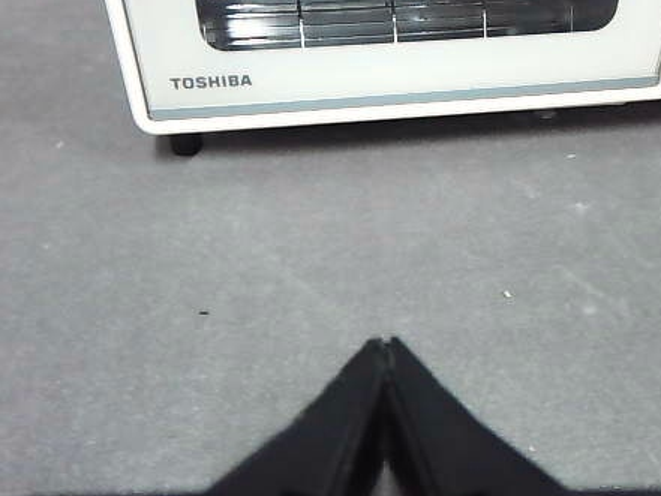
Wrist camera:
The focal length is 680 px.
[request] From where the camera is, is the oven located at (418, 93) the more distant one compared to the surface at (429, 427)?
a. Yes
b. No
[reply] a
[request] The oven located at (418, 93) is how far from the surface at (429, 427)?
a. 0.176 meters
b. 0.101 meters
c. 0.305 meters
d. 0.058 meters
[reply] c
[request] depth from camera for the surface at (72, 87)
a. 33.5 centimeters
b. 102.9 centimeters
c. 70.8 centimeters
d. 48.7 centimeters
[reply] d
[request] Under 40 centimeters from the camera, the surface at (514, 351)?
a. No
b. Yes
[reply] b
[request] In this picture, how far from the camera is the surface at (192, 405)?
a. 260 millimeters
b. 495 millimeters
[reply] a
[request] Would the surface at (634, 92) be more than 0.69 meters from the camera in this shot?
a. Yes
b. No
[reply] b
